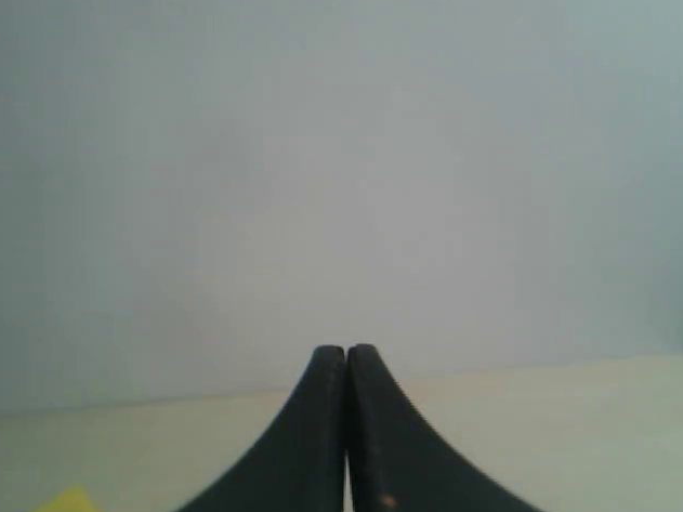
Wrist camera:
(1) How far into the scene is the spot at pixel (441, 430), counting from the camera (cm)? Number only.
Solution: 64.6
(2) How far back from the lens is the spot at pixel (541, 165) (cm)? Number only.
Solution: 59.7
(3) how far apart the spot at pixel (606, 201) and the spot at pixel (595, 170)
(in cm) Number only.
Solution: 4.2
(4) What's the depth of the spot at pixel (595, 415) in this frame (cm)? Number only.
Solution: 64.2
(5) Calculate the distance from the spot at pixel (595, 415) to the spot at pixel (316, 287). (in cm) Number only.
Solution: 36.2
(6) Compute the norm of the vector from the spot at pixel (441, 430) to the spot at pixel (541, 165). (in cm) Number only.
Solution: 33.0
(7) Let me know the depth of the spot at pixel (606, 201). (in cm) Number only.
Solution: 61.7
